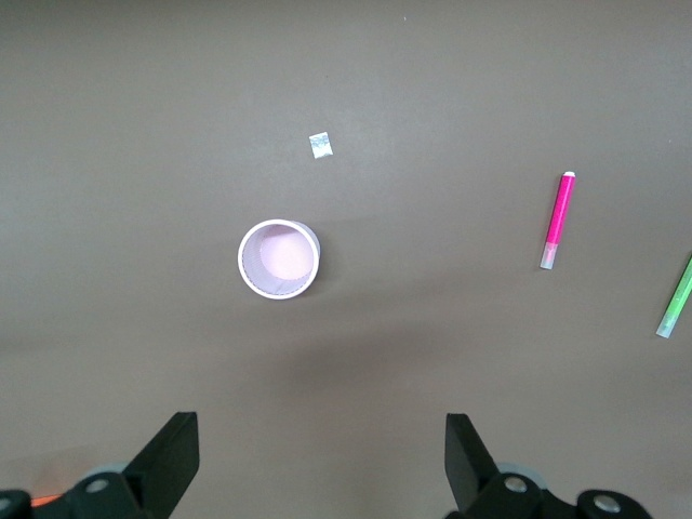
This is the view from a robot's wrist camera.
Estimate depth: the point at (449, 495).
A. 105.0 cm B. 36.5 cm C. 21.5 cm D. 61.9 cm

D

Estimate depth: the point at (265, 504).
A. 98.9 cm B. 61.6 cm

B

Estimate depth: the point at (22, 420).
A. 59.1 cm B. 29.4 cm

A

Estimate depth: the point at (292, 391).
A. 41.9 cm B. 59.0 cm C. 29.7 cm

B

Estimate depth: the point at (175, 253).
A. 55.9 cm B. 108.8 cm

A

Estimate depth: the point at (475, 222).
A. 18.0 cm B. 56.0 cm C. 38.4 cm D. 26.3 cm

B

